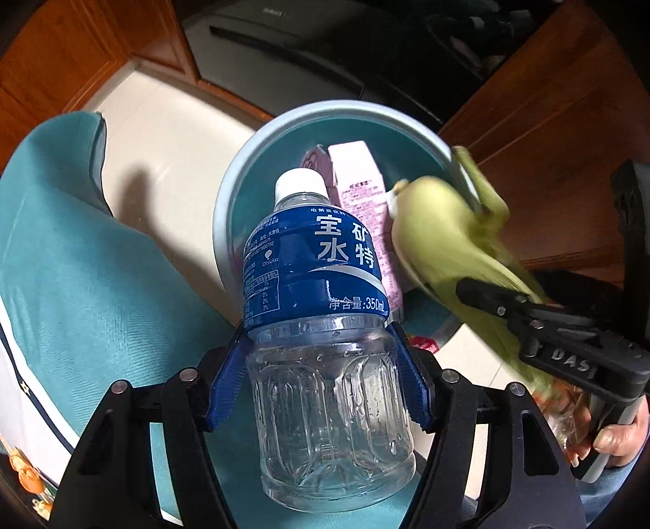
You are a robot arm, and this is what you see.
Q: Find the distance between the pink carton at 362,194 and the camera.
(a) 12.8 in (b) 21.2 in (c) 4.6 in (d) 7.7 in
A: d
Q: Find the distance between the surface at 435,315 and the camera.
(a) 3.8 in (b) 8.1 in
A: b
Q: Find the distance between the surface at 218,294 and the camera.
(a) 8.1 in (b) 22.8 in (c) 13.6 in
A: b
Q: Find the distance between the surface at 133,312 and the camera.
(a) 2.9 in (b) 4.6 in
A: b
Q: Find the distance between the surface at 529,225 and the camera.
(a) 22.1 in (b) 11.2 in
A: b
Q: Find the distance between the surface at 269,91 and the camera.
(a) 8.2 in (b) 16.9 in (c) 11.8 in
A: b
